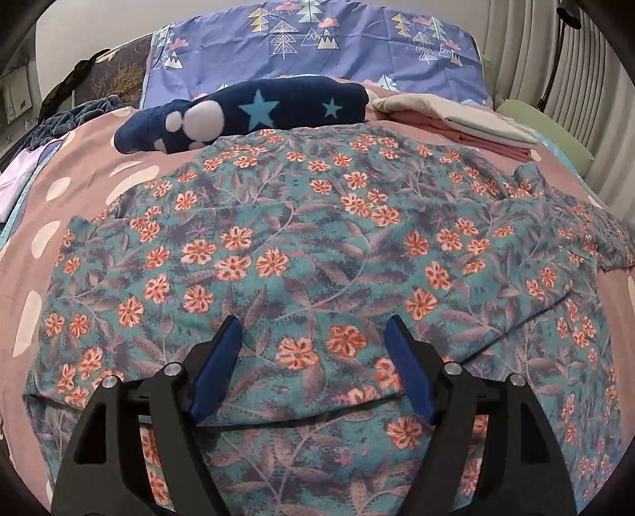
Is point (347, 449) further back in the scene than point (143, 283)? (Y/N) N
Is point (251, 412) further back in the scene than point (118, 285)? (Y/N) N
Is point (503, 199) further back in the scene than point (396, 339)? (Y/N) Y
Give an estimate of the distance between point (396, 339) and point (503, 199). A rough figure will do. 190 millimeters
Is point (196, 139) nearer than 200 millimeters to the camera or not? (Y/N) N
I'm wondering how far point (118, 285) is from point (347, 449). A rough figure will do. 150 millimeters
